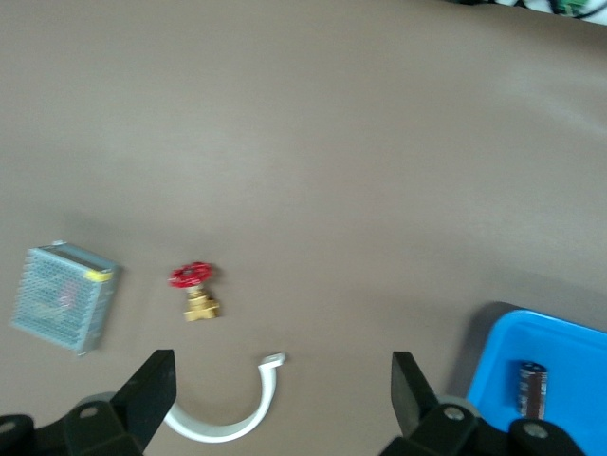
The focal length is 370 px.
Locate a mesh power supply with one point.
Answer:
[61,296]

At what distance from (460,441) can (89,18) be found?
59.9 centimetres

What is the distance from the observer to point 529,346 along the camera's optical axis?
1.498ft

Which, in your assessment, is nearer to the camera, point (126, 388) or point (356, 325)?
point (126, 388)

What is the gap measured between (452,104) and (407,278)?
0.722 ft

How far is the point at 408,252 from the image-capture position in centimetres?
46.3

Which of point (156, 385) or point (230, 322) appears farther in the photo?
point (230, 322)

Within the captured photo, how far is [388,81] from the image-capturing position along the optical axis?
0.45m

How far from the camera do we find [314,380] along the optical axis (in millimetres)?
488

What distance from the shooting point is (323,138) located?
461mm

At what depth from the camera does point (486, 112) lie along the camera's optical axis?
1.447 ft

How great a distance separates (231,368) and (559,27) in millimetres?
583

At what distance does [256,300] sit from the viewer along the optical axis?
1.594 feet

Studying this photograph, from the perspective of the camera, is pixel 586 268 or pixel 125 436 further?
pixel 586 268

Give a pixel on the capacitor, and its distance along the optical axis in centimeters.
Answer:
(532, 390), 44.0 centimeters

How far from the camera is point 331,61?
452 mm

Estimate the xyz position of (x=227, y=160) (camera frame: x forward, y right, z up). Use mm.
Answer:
(474, -102, 93)

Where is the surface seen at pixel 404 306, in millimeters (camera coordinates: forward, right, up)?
(469, 125, -95)

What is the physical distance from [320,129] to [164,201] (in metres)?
0.23
